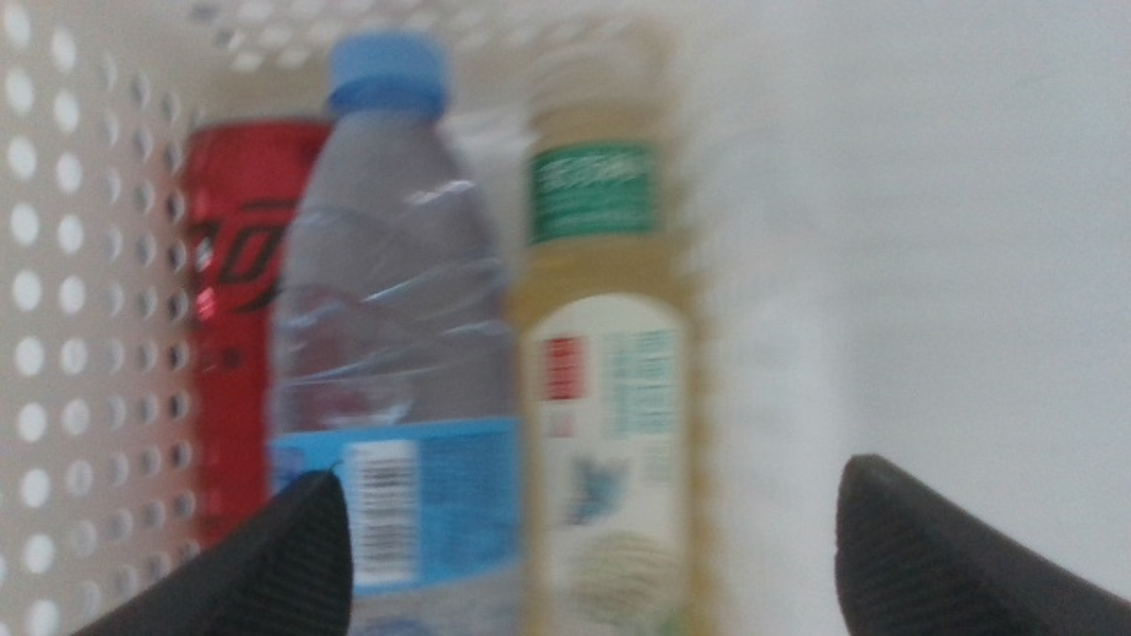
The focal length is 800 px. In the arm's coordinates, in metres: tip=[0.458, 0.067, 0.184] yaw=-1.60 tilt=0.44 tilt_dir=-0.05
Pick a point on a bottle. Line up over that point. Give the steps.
Bottle: pixel (394, 338)
Spot straight below the gripper: (587, 446)
Gap right in the image ≈ -0.047 m
Gap up in the image ≈ 0.032 m
Image right, in the arm's axes = (cos(yaw), sin(yaw)) = (cos(-1.60), sin(-1.60)) = (-0.029, -1.000)
Image up, in the arm's axes = (-sin(yaw), cos(yaw)) = (1.000, -0.029)
Move = gap right × image right + gap up × image up = -0.047 × (-0.029, -1.000) + 0.032 × (1.000, -0.029) = (0.033, 0.046) m
New position = tip + move = (0.458, 0.067) + (0.033, 0.046) = (0.491, 0.113) m
Length of the move = √(0.033² + 0.046²) = 0.057 m
Already lined up (within 0.02 m)? 0.057 ≥ 0.02, so no
